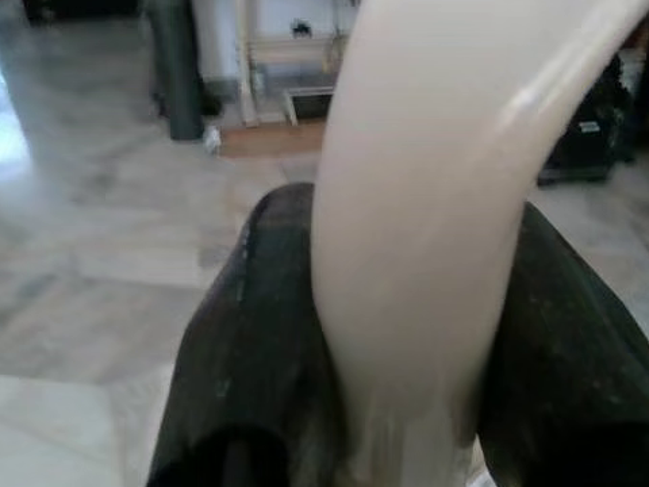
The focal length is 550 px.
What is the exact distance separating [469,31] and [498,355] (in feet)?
0.139

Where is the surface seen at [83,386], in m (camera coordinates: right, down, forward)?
(-0.436, 0.257, 1.004)

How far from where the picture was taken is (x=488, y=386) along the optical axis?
6.5 centimetres

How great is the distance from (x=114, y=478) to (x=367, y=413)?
0.944m

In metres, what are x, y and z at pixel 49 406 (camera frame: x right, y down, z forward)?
(-0.480, 0.283, 0.969)

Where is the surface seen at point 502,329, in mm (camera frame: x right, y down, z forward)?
(20, 10, 64)

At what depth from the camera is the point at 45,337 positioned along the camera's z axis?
3.621 feet

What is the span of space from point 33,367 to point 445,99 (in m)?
1.143

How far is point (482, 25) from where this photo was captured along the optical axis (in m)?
0.073

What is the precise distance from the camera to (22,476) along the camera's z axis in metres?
0.873

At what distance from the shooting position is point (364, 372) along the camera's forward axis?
0.203 ft

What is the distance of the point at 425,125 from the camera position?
76mm

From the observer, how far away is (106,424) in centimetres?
94.5

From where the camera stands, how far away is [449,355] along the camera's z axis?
0.061 metres

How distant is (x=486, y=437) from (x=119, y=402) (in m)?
1.021

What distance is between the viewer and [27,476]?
874mm

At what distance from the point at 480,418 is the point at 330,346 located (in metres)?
0.021
